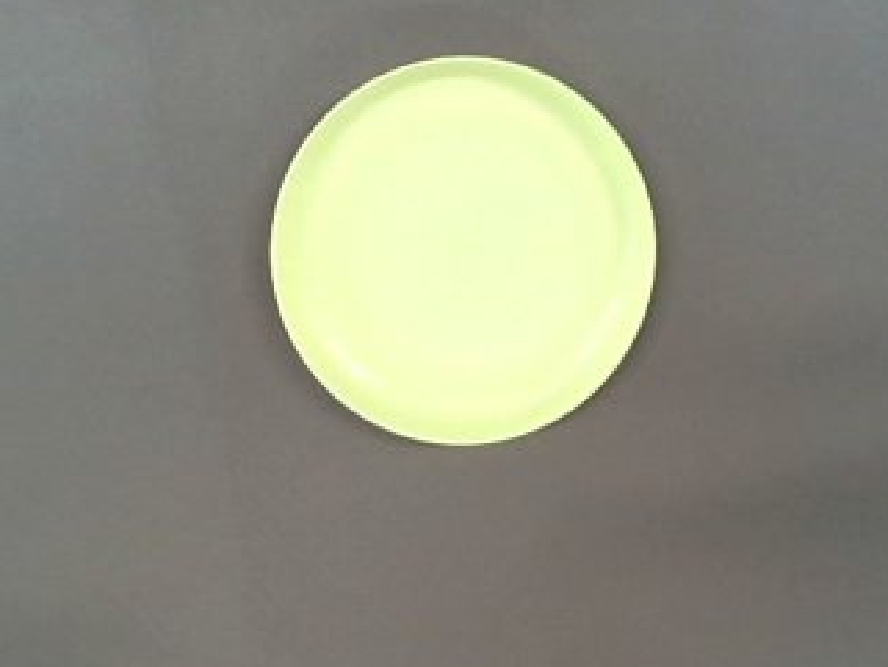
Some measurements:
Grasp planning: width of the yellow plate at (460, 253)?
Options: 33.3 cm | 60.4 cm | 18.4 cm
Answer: 18.4 cm
